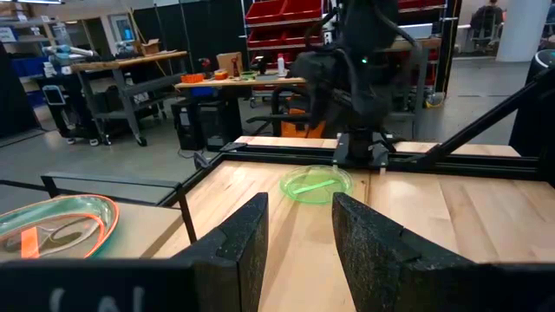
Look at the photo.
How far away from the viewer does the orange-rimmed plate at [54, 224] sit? Approx. 0.287 m
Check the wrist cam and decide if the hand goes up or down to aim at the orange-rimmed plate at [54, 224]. Down
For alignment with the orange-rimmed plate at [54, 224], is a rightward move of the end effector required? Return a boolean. False
